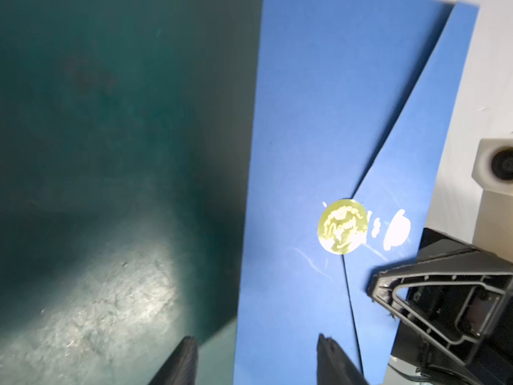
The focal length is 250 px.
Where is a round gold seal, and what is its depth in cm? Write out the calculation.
Pixel: (343, 226)
Edge pixels: (338, 254), (348, 198)
Size in the image = √((348 - 338)² + (254 - 198)²) = 57 px
Actual size ≈ 3.1 cm
Depth = focal length × actual size / size in the image = 250 × 3.1 / 57 = 13.6 cm
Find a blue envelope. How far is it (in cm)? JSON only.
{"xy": [311, 133], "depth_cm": 11.9}
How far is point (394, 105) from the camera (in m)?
0.12
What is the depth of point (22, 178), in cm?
10.7
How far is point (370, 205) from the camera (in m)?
0.14
